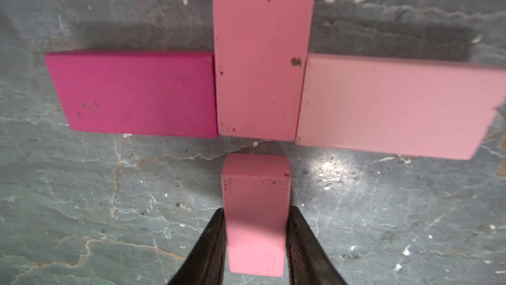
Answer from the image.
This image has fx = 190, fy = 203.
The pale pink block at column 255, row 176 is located 3.3 centimeters from the end effector's fingertips.
